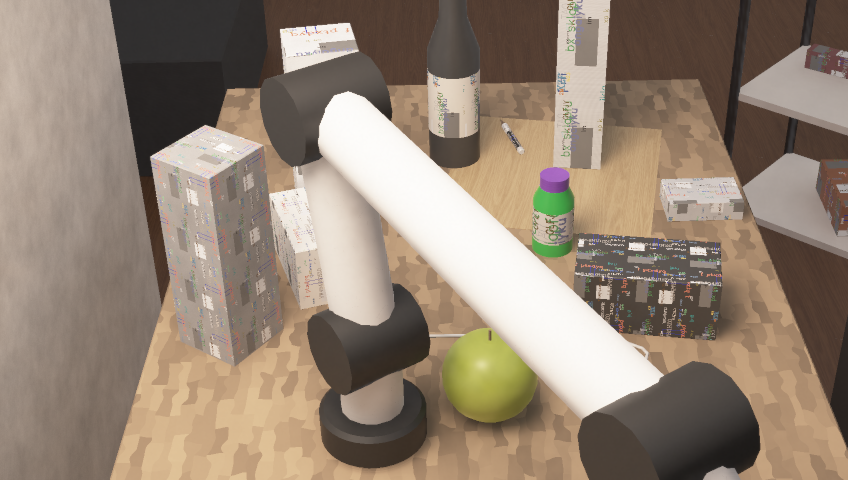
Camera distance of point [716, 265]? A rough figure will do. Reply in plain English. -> Point [716, 265] appears at a camera distance of 118 cm.
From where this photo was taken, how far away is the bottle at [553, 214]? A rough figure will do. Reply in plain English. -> The bottle at [553, 214] appears at a camera distance of 129 cm.
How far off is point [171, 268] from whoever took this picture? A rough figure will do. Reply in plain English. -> The estimated depth of point [171, 268] from the camera is 116 cm.
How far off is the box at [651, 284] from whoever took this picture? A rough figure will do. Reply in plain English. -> The distance from the camera to the box at [651, 284] comes out to 117 cm.
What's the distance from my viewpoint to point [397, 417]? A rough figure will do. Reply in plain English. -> Point [397, 417] sits 106 cm from the camera.
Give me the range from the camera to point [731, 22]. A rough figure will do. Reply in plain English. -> The photo places point [731, 22] at a depth of 353 cm.
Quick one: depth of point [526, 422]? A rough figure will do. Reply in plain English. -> From the viewpoint of this photo, point [526, 422] is 110 cm away.
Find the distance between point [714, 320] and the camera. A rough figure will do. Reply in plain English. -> Seen from the camera, point [714, 320] lies at a depth of 118 cm.
